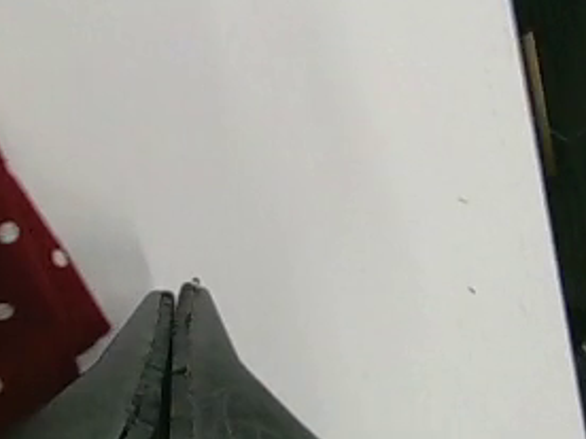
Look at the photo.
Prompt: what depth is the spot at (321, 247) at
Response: about 0.191m

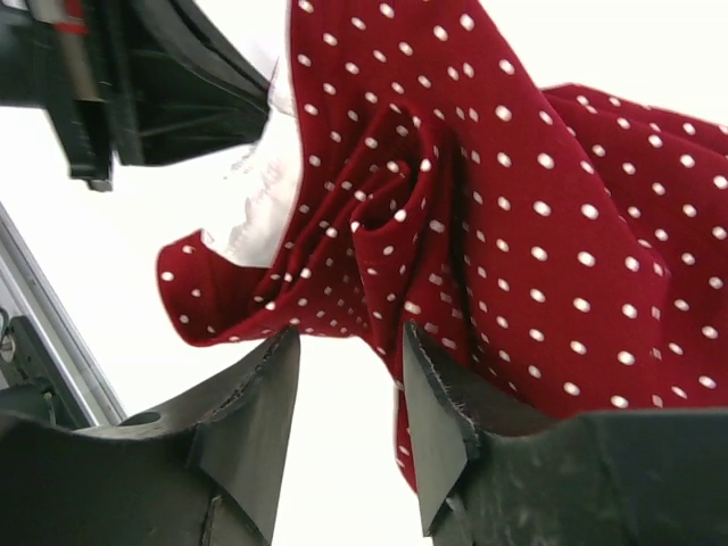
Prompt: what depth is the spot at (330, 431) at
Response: about 0.262m

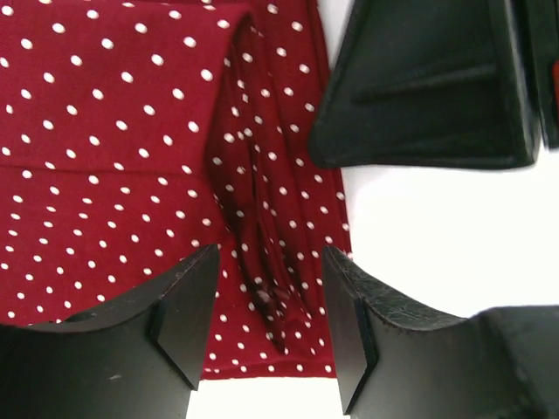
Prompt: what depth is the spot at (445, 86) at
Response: about 0.095m

